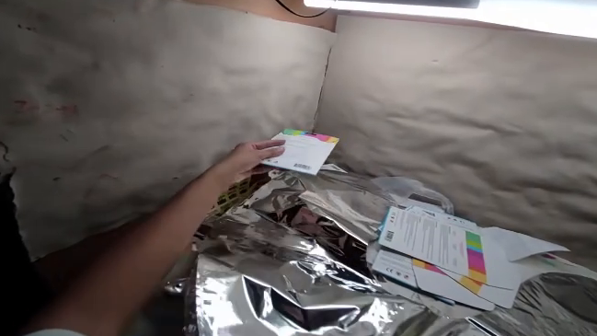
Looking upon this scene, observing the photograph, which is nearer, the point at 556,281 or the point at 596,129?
the point at 596,129

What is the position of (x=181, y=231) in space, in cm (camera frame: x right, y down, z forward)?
(-15.3, 10.6, 44.2)

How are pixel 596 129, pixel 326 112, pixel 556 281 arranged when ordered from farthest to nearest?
pixel 326 112, pixel 556 281, pixel 596 129

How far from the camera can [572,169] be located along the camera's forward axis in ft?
1.613

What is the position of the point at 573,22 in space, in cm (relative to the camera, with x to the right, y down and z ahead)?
(30.9, -21.3, 25.1)

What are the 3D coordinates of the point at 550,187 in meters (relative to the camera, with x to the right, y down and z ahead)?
(0.502, 0.054, 0.529)

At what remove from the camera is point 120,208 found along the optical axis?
1.676 feet

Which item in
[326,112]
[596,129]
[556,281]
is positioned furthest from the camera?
[326,112]

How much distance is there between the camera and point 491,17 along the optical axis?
294 mm

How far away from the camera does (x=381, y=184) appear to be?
74.0cm

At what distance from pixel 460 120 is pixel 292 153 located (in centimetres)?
36.4

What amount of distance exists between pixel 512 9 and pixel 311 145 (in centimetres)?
44.9

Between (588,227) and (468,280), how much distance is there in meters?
0.290

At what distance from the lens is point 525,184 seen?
55.7cm

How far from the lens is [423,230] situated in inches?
23.86

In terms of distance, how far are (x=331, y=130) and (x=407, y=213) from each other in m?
0.342

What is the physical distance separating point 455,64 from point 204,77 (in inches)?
18.39

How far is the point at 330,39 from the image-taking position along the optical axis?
625mm

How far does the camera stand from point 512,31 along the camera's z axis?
40.3cm

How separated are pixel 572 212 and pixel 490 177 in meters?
0.166

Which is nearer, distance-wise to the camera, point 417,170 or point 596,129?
point 596,129

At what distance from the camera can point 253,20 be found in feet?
1.505
